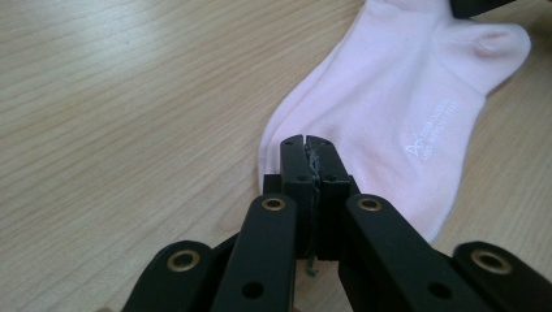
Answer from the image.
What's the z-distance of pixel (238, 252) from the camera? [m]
0.056

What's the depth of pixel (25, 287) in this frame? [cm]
8.3

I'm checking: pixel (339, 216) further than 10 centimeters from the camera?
nope

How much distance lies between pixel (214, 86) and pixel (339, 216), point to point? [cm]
8.5

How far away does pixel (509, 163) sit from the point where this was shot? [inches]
5.4

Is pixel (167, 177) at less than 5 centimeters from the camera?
nope

